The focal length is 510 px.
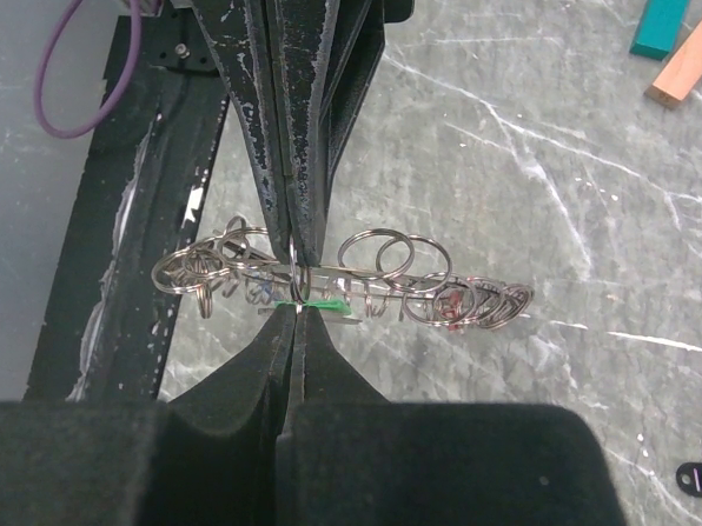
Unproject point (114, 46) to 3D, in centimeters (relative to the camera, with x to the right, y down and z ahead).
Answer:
(-22.1, -20.3, 45.8)

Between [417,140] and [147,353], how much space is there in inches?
11.24

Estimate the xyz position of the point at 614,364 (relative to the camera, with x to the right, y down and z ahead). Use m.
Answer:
(0.189, 0.073, 0.382)

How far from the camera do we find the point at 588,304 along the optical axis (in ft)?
1.276

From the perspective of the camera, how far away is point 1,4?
1.586 ft

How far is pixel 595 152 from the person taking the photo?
404mm

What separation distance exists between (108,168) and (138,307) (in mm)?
129

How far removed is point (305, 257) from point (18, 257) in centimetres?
41.7

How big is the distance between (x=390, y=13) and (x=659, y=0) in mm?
353

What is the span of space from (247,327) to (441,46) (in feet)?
0.932

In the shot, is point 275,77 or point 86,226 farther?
point 86,226

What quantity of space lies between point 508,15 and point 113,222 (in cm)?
37.9

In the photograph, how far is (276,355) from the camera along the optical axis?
3.93 inches

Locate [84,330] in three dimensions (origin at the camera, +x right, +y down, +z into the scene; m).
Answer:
(-0.230, 0.058, 0.424)

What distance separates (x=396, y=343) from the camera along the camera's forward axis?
400 mm

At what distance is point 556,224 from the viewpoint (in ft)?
1.311

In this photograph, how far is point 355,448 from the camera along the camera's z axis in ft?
0.103

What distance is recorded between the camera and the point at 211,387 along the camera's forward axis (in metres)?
0.083

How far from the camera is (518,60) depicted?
1.381ft

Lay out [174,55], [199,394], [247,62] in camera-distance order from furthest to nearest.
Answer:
1. [174,55]
2. [247,62]
3. [199,394]

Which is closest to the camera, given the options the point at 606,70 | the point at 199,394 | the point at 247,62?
the point at 199,394
